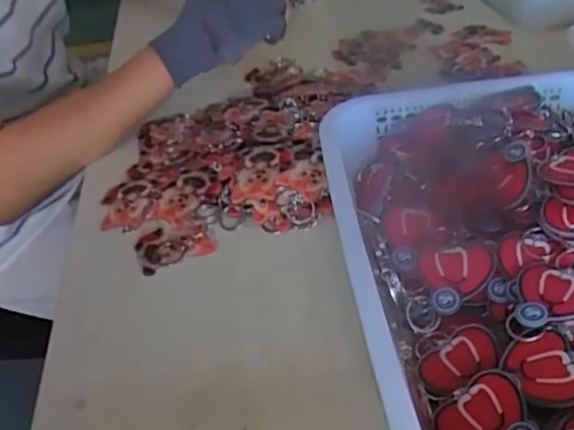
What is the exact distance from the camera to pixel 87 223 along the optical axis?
1.836 feet

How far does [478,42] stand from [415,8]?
6.69 inches

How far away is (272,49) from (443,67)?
21.2cm

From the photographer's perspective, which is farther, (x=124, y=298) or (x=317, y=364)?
(x=124, y=298)

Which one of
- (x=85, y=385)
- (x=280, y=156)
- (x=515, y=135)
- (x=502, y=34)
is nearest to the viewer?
(x=85, y=385)

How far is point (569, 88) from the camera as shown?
51.4 cm

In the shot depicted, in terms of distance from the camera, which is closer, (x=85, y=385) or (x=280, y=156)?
(x=85, y=385)

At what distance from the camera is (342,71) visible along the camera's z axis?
28.58 inches

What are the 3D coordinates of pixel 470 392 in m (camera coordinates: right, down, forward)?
(0.106, 0.102, 0.354)

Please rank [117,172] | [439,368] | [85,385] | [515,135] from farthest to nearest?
1. [117,172]
2. [515,135]
3. [85,385]
4. [439,368]

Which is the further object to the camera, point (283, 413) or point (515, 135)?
point (515, 135)

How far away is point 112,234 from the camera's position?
54.5 centimetres

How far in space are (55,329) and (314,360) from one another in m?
0.203

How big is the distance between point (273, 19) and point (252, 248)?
24.0cm

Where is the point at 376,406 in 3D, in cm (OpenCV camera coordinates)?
(5.4, 11.5, 37.2)

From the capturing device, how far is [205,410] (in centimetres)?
39.5

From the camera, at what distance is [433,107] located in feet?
1.681

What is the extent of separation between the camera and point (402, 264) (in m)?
0.436

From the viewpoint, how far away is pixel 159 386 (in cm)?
41.4

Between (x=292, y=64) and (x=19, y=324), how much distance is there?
0.498 metres

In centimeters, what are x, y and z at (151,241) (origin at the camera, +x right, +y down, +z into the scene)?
(-11.1, 2.1, 52.7)

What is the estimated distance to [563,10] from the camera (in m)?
0.720
